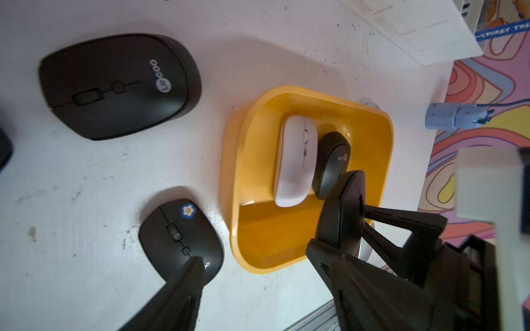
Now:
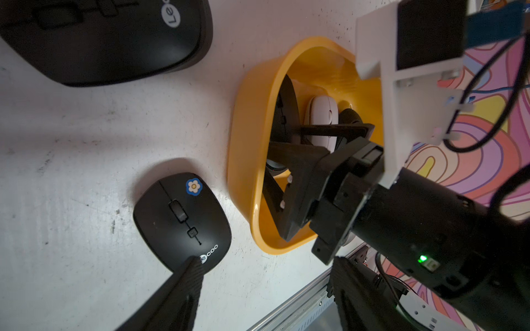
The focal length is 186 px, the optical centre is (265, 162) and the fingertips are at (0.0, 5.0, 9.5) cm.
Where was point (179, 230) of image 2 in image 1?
[175, 248]
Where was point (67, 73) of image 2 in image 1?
[93, 132]
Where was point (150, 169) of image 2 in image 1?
[154, 196]
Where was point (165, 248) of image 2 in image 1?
[163, 264]
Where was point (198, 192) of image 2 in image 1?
[191, 215]
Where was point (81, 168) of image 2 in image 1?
[102, 197]
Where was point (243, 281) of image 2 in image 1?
[243, 300]
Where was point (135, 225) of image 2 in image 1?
[140, 243]
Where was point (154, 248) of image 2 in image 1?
[154, 264]
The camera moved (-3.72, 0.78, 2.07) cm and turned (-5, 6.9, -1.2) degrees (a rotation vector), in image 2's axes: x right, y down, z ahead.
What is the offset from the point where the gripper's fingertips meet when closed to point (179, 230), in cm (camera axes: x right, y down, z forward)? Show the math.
Same point in image 1: (175, 248)
Lens distortion: small
Without the rotation = (175, 248) rotated by (5, -6.9, 1.2) degrees = (148, 232)
Parallax in x = 148 - 179 = -31 px
Pixels from centre = 148 - 265 = -117 px
Depth = (focal length * move right - pixels from centre * move ahead) / parallax = (186 * (-3.72) - (-117) * 2.07) / (-31) = (-691.92 - (-242.19)) / (-31) = -449.73 / (-31) = 14.5 cm
Right of the camera ~ -6.8 cm
Down from the camera ~ 4.9 cm
From the fingertips = (right, down, depth) - fingertips = (-6.8, 4.9, 14.5) - (0.0, 5.0, 9.5) = (-6.8, -0.1, 5.0) cm
Would closing now pinch that exact spot? no
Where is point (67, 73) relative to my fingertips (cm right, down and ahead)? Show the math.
Same point in image 1: (93, 132)
Lens distortion: small, but non-square pixels can throw off triangulation
Depth ~ 9.0 cm
Right of the camera ~ -9.7 cm
Down from the camera ~ -4.1 cm
From the fingertips = (right, down, depth) - fingertips = (-9.7, -4.1, 9.0) - (0.0, 5.0, 9.5) = (-9.7, -9.1, -0.5) cm
Would closing now pinch that exact spot? no
